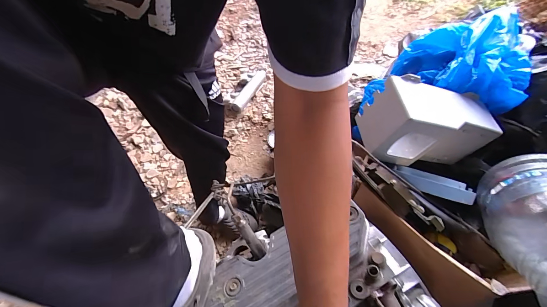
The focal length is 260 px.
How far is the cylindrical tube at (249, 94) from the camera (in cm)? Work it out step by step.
Edge pixels: (265, 70), (232, 112)
Actual size: about 32.8 cm
Size in the image = sqrt((265 - 232)^2 + (112 - 70)^2) = 53 px
Distance from the camera = focal length * actual size / size in the image = 260 * 32.8 / 53 = 160.9 cm
